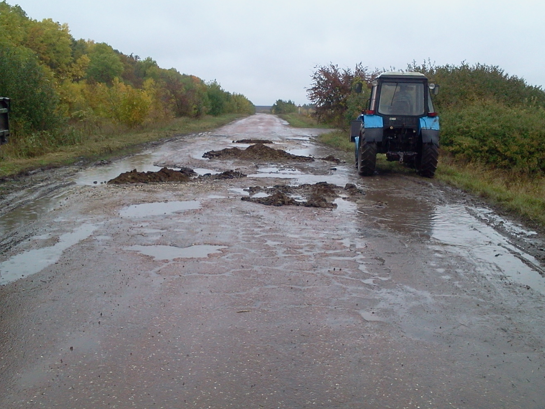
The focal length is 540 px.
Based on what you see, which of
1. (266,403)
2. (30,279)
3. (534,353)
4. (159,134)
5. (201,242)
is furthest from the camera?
(159,134)

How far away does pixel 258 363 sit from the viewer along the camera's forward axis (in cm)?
422

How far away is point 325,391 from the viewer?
3835mm

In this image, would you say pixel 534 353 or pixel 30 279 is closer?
pixel 534 353

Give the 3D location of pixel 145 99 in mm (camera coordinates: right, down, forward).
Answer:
(-7329, -6039, 31085)

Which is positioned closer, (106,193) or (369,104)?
(106,193)

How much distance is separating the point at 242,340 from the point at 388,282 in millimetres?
2257

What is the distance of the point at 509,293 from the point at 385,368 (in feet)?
8.32

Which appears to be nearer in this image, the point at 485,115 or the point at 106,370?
the point at 106,370

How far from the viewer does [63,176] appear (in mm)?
14025

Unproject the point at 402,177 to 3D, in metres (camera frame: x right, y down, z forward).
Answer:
(3.68, -0.75, 15.35)

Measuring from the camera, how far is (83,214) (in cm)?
929

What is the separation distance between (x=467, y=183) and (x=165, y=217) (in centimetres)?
811

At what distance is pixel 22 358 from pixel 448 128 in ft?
56.7

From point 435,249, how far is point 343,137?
2290cm

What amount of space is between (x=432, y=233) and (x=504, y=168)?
31.5 ft

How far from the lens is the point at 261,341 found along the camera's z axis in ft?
15.1

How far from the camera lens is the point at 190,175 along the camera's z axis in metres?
14.1

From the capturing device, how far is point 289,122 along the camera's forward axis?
5768cm

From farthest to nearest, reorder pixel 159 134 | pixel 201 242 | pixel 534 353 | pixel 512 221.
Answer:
pixel 159 134
pixel 512 221
pixel 201 242
pixel 534 353

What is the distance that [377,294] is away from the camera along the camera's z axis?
5803mm

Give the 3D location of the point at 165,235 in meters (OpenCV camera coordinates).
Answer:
(-1.58, 0.46, 8.00)

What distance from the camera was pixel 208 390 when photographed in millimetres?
3815
